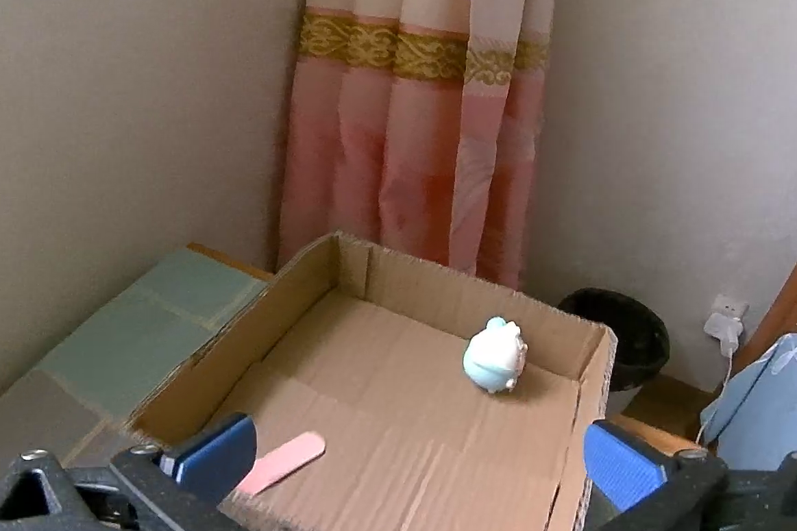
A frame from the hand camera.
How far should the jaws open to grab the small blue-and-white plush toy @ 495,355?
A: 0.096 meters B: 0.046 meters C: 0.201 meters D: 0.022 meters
B
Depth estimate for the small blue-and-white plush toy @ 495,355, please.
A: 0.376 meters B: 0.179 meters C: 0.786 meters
A
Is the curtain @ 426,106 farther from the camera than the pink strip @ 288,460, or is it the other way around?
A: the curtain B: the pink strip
A
